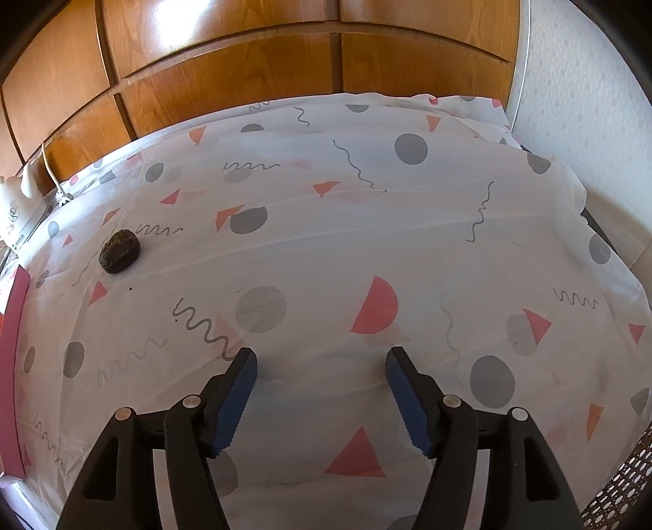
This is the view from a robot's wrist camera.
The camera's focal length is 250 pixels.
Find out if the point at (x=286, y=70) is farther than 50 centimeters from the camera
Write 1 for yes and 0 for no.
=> 0
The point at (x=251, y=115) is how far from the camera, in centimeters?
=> 25 centimeters
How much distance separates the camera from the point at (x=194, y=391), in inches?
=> 4 inches
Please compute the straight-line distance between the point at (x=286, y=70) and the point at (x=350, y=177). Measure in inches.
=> 11 inches
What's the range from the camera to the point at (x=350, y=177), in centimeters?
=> 21 centimeters
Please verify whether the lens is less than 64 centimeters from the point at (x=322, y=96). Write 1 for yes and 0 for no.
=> 1
